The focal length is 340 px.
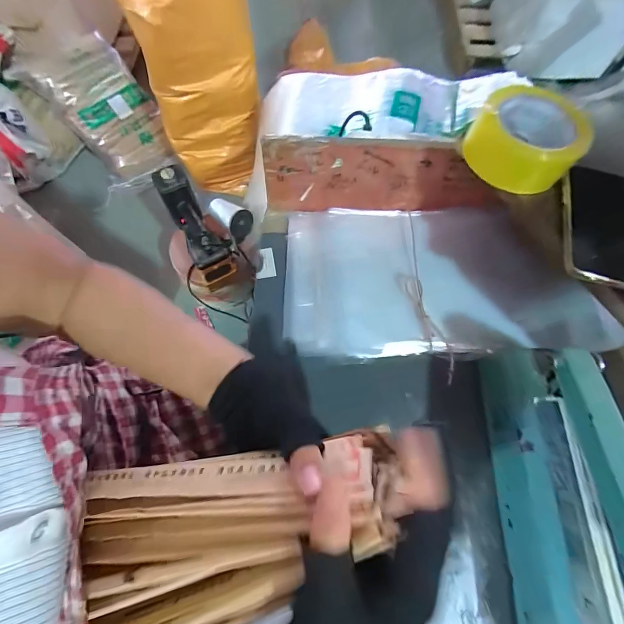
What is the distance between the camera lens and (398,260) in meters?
0.466

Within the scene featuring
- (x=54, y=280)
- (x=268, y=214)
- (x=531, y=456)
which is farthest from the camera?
(x=268, y=214)

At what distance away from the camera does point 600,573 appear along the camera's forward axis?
11.37 inches

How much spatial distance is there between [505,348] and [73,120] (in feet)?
4.475

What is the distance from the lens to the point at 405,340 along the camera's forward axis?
43.4 centimetres

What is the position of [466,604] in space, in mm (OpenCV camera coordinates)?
(153, 289, 345)

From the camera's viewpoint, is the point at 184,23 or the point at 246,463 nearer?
the point at 246,463

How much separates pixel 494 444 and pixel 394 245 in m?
0.272

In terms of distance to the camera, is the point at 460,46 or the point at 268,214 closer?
the point at 268,214

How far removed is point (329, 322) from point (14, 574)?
35.1 cm

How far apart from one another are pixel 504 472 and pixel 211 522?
30.7 centimetres

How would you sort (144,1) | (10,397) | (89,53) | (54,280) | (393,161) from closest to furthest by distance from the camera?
(10,397), (54,280), (393,161), (144,1), (89,53)

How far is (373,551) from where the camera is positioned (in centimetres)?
18.8

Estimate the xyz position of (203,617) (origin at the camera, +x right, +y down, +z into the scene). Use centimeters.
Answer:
(-7.0, 19.7, 22.0)

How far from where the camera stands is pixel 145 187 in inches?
43.39

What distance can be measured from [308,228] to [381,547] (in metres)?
0.412

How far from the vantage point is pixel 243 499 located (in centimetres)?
22.1

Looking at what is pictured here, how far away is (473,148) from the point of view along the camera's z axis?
38.9 cm

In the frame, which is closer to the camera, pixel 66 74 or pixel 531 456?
pixel 531 456

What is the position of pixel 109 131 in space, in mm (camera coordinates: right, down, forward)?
(-679, -606, 1088)

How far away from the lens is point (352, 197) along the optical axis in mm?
496

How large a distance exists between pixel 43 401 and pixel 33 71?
51.71 inches

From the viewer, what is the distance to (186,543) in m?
0.227
